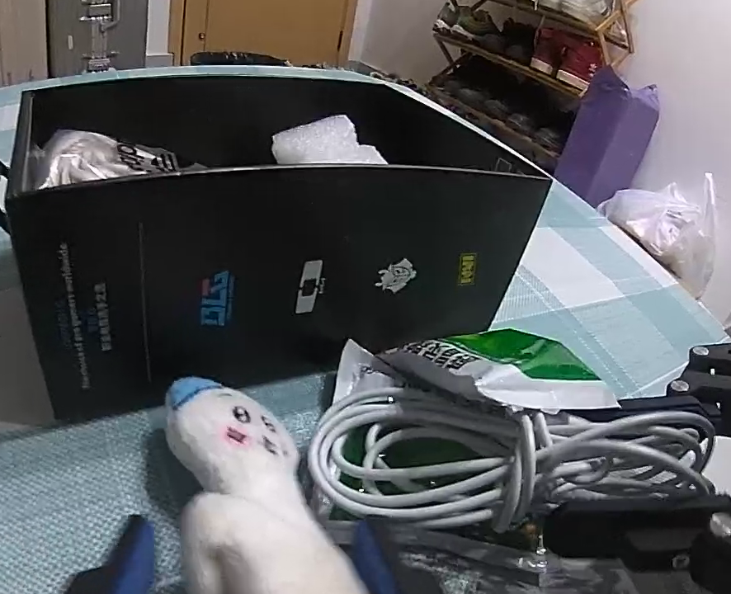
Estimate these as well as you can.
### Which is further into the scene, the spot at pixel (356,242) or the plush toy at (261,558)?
The spot at pixel (356,242)

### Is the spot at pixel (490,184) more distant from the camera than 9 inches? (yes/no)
No

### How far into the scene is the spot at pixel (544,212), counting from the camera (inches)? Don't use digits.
Fifteen inches

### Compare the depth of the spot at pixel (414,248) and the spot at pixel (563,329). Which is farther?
The spot at pixel (563,329)

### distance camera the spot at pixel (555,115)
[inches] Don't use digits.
Sixty inches

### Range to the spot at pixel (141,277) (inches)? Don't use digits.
Five inches

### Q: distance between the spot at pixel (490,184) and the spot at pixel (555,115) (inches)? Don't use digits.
Sixty-two inches

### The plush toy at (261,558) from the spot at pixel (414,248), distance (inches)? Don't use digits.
Four inches

